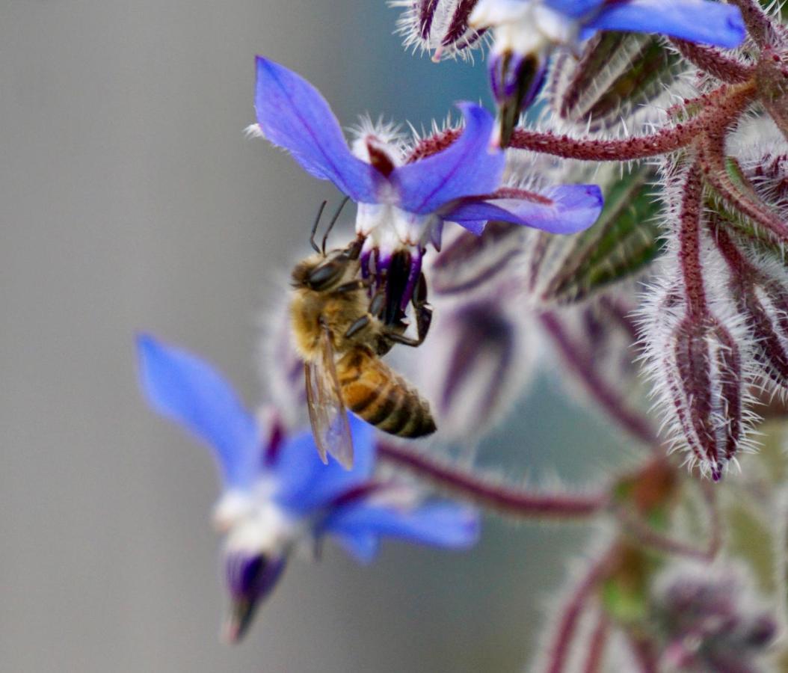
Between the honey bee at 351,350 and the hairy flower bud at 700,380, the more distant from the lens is the honey bee.
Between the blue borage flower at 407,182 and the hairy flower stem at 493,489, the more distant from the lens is the hairy flower stem.
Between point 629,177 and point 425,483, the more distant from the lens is point 425,483.
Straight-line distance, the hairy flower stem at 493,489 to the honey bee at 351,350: 2cm.
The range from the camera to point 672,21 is 9cm.
